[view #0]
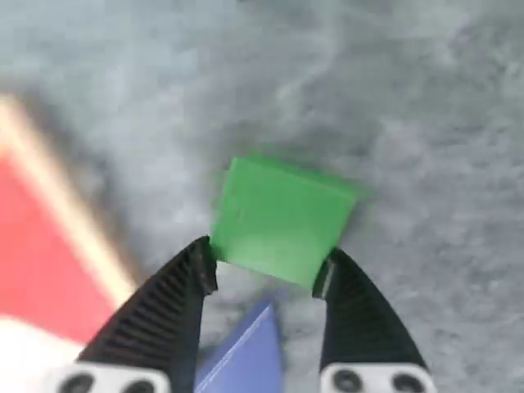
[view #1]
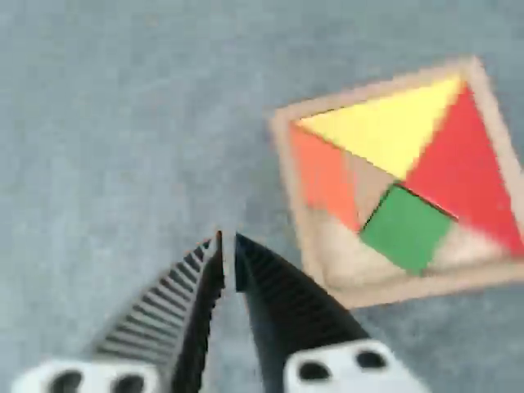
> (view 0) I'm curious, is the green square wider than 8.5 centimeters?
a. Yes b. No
b. No
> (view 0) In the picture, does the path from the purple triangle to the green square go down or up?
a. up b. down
a. up
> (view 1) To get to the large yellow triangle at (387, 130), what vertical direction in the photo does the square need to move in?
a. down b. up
b. up
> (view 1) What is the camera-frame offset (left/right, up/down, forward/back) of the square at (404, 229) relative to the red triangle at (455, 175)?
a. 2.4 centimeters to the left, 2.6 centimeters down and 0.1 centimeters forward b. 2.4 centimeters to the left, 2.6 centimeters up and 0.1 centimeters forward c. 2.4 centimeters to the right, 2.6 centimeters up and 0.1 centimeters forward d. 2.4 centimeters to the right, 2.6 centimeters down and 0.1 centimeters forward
a. 2.4 centimeters to the left, 2.6 centimeters down and 0.1 centimeters forward
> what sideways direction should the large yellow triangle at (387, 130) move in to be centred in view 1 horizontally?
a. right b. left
b. left
